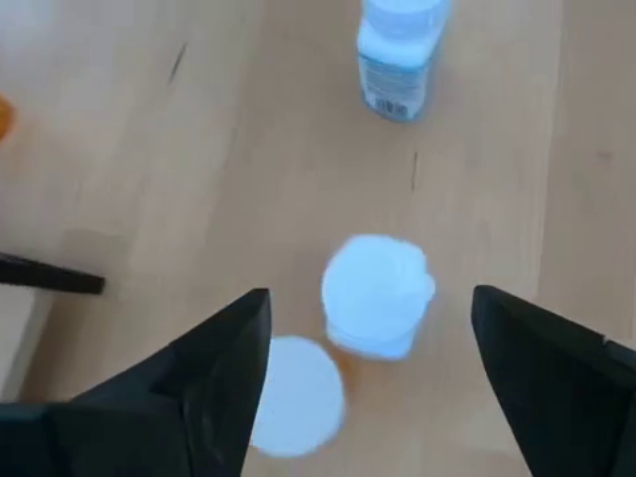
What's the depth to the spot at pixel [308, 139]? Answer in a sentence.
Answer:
The depth is 26.2 centimeters.
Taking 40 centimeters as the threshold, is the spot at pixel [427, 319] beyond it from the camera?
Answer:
no
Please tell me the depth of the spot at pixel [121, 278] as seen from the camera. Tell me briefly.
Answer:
Close to 26.3 centimeters.
